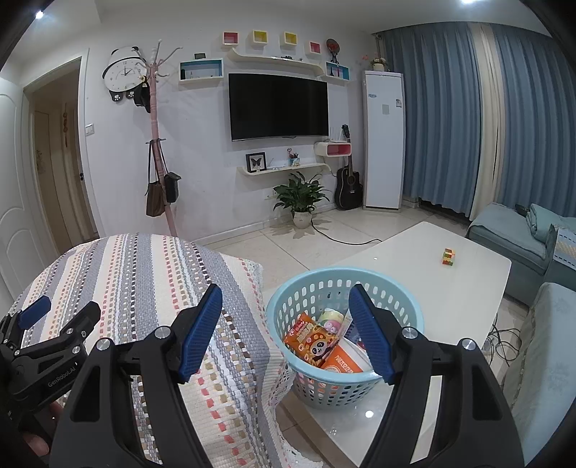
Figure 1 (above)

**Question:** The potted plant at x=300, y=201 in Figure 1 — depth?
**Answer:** It's roughly 2.019 m from the lens.

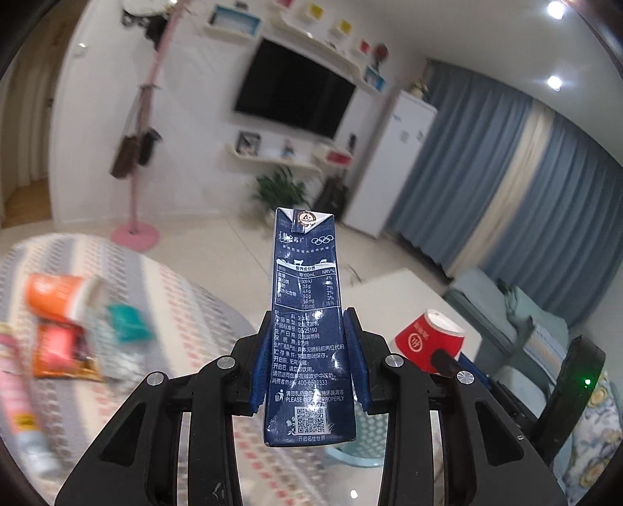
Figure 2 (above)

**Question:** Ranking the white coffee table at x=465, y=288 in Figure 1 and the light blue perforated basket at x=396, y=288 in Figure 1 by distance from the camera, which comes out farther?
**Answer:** The white coffee table is deeper.

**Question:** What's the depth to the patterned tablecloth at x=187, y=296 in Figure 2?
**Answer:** The depth is 0.281 m.

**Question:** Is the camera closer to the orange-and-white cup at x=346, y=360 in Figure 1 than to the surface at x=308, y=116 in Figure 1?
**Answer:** Yes

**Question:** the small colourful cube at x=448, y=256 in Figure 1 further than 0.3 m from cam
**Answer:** Yes

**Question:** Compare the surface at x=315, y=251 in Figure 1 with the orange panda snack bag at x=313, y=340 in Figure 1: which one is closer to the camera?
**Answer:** The orange panda snack bag at x=313, y=340 in Figure 1 is closer to the camera.

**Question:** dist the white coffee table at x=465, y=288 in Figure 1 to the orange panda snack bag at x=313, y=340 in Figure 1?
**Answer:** 0.700 m or so.

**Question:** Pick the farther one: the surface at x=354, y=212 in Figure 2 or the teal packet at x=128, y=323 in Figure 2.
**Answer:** The surface at x=354, y=212 in Figure 2 is the more distant one.

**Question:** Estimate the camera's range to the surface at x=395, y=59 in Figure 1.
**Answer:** Maybe 1.954 m.

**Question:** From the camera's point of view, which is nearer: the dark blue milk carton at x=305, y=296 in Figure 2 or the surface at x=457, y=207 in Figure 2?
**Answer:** The closer one is the dark blue milk carton at x=305, y=296 in Figure 2.

